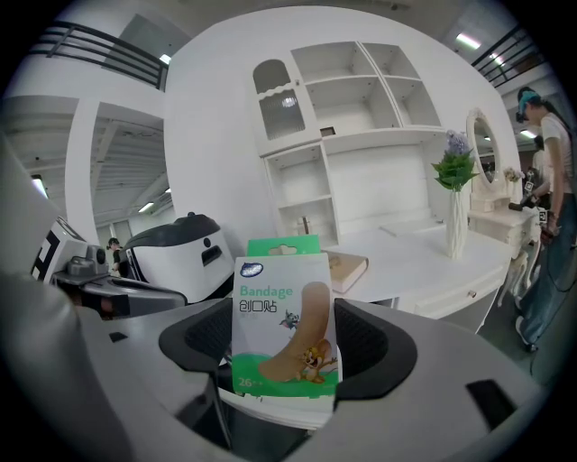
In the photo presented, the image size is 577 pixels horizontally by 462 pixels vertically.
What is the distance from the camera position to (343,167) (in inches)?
29.58

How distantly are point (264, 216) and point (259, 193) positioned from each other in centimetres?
15.6

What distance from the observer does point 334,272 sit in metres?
0.360

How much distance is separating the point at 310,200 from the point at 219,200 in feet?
2.399

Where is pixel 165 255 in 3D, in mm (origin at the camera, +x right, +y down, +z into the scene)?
(-536, 105, 473)

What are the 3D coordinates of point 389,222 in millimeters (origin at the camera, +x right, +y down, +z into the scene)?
(641, -59, 754)

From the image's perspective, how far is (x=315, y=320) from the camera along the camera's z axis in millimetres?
78

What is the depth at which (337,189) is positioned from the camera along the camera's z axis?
2.606 ft

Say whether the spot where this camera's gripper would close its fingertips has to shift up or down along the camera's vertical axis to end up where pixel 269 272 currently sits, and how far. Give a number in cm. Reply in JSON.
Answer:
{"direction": "up", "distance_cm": 2.6}

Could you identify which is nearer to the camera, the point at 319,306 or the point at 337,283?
the point at 319,306

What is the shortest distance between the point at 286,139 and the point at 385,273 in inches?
25.53

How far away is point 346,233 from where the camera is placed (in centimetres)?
82.1

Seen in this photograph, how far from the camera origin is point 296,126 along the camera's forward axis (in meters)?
0.524

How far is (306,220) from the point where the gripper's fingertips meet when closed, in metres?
0.565

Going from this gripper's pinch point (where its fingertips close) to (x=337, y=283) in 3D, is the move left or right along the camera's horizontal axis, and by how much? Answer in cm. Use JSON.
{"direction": "right", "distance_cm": 13.3}

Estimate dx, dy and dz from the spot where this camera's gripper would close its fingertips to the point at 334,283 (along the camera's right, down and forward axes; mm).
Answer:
(128, 82, 225)

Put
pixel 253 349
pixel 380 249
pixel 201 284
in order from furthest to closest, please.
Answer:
pixel 201 284 → pixel 380 249 → pixel 253 349

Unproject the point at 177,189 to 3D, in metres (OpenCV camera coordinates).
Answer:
(-1.054, -0.405, 1.055)

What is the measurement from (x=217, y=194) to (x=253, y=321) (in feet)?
3.542

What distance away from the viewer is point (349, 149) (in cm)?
68.5

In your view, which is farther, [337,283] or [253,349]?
[337,283]

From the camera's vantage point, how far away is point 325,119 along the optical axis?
0.686 meters

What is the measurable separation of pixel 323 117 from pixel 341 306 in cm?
98.4

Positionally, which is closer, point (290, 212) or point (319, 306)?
point (319, 306)

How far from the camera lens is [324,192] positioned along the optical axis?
804mm

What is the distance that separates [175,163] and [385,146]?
171.2cm

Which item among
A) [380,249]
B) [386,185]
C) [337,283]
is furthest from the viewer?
[386,185]
